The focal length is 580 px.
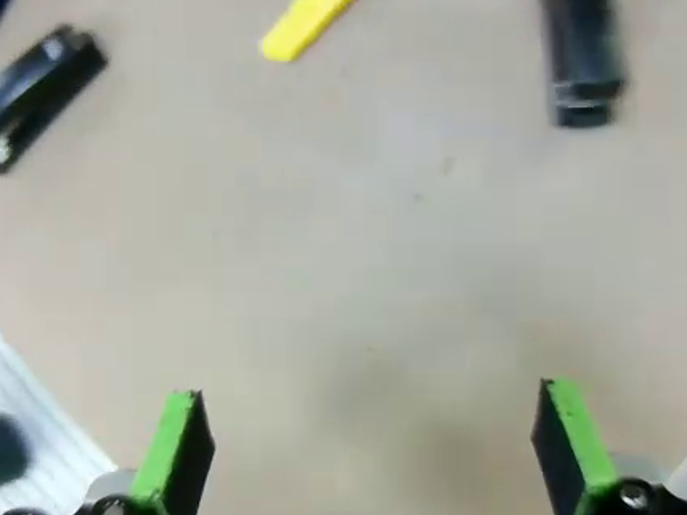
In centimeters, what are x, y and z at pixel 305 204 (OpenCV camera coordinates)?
(-2.1, -3.0, 33.0)

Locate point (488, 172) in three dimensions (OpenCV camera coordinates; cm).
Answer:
(7.8, -4.6, 30.7)

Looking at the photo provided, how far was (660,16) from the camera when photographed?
0.281 metres

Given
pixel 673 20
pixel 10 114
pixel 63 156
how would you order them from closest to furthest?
pixel 673 20 → pixel 10 114 → pixel 63 156

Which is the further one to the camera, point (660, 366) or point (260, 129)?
point (260, 129)

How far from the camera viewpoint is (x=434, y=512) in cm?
31.9

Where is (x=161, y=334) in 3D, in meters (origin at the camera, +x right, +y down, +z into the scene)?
(-0.114, 0.048, 0.353)

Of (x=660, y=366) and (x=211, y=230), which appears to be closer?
(x=660, y=366)

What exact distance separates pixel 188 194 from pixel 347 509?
0.698ft

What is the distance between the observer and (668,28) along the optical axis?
28.0 centimetres

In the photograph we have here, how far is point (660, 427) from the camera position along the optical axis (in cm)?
28.9

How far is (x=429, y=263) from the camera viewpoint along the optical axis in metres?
0.315

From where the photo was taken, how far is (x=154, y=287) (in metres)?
0.353

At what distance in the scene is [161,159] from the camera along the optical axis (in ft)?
1.149

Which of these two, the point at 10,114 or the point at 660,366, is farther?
the point at 10,114

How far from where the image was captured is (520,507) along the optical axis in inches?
12.12

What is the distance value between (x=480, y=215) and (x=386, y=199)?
0.052 meters

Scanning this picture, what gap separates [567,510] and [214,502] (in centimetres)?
28.9

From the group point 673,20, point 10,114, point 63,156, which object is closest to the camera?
point 673,20

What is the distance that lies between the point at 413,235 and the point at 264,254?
3.41 inches

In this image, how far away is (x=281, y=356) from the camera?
1.100ft

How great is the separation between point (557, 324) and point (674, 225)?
8.6 cm

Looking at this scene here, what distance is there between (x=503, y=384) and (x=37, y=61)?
0.344 m
